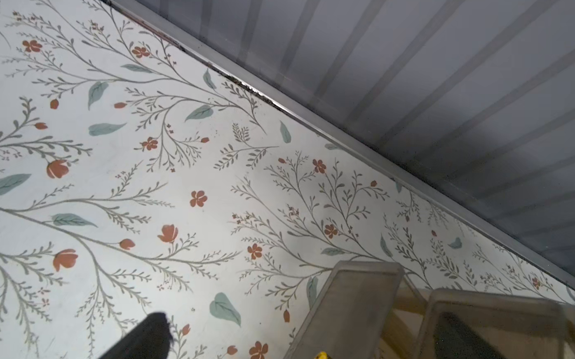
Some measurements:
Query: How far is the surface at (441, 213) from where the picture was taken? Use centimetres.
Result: The distance from the camera to the surface at (441, 213) is 38.0 centimetres.
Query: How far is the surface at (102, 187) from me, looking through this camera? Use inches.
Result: Along the camera's viewing axis, the surface at (102, 187) is 9.9 inches out.
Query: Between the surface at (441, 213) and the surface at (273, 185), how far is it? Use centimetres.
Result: The segment joining the surface at (273, 185) and the surface at (441, 213) has a length of 24.5 centimetres.
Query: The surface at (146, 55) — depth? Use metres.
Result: The distance from the camera to the surface at (146, 55) is 0.313 metres.
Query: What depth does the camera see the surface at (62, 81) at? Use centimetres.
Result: The distance from the camera to the surface at (62, 81) is 27.3 centimetres.
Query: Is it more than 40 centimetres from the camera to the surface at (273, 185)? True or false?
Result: False
